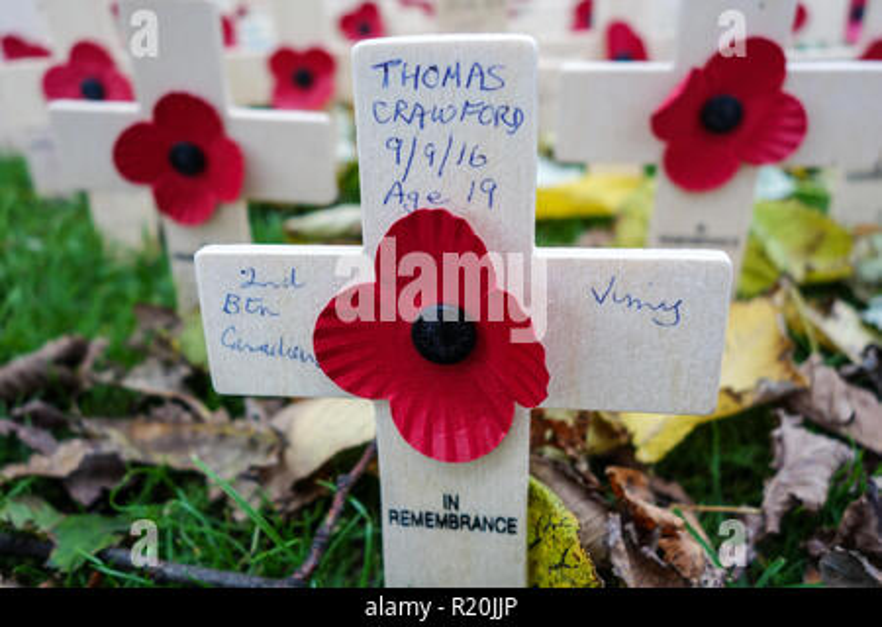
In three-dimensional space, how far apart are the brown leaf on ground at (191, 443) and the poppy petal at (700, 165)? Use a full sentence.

The brown leaf on ground at (191, 443) and the poppy petal at (700, 165) sit about 116 millimetres from each other.

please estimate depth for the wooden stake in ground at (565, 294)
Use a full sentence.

From the lens, the wooden stake in ground at (565, 294) is about 166 millimetres away.

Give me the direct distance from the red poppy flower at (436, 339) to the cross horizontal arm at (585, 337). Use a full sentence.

The segment joining the red poppy flower at (436, 339) and the cross horizontal arm at (585, 337) has a length of 22 millimetres.

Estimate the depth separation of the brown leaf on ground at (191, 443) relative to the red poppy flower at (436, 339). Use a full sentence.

The difference in camera distance, the brown leaf on ground at (191, 443) minus the red poppy flower at (436, 339), is 57 millimetres.

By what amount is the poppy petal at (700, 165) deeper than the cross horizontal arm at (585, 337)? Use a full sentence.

Measured from the camera, the poppy petal at (700, 165) sits behind the cross horizontal arm at (585, 337) by 70 millimetres.

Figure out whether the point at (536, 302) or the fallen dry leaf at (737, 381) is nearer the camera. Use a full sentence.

For the fallen dry leaf at (737, 381) versus the point at (536, 302), closer to the camera is the point at (536, 302).

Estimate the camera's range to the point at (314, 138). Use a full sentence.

Looking through the camera, the point at (314, 138) is about 247 millimetres away.

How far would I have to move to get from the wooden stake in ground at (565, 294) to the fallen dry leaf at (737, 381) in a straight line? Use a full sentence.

A string stretched from the wooden stake in ground at (565, 294) to the fallen dry leaf at (737, 381) would measure 68 millimetres.

